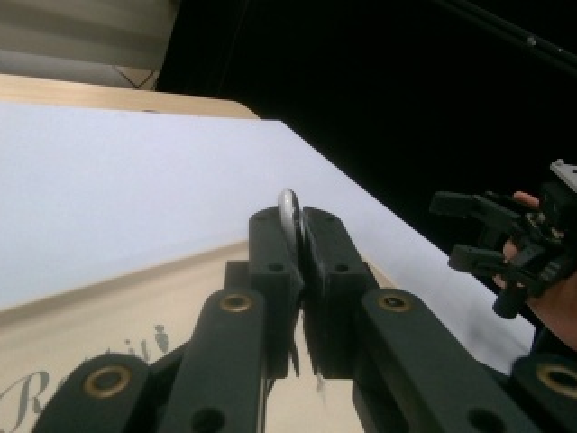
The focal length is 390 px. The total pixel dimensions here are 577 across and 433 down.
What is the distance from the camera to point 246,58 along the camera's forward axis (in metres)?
1.41

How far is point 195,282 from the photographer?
28.7cm

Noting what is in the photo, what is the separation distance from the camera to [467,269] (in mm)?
352

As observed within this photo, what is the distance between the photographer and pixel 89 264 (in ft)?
0.83

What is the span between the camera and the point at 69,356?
198mm

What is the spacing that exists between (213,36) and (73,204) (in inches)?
47.34

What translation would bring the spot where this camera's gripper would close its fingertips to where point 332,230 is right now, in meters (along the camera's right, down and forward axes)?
(0.011, -0.004, -0.015)

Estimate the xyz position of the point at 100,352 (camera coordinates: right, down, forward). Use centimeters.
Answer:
(-10.4, 7.5, 20.7)

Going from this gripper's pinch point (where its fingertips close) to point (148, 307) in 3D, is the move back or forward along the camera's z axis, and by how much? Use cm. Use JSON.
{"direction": "forward", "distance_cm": 13.4}

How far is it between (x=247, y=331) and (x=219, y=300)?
1.1cm

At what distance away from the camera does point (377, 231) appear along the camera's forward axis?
1.750 ft

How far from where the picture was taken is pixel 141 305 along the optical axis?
24.7 cm

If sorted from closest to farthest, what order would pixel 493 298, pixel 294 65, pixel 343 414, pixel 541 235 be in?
1. pixel 343 414
2. pixel 541 235
3. pixel 493 298
4. pixel 294 65

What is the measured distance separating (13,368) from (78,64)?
154.7 cm

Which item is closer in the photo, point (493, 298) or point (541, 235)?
point (541, 235)

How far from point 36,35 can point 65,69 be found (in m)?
0.17

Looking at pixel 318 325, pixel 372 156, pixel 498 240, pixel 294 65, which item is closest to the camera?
pixel 318 325

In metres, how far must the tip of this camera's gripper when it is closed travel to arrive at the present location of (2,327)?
0.17

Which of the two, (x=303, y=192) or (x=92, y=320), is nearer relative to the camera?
(x=92, y=320)

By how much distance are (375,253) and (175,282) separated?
0.903 ft

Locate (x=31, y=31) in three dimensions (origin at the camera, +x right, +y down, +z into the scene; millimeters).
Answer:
(-855, -617, 1226)

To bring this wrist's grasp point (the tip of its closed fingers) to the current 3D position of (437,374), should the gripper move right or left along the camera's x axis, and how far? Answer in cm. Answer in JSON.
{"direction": "right", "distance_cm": 2.1}

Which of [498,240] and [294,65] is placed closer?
[498,240]

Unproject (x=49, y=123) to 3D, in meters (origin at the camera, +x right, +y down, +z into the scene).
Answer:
(-0.226, -0.088, 0.350)

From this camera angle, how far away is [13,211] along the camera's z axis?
0.829 feet

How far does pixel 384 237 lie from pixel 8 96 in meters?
0.47

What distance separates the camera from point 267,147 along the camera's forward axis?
0.57 m
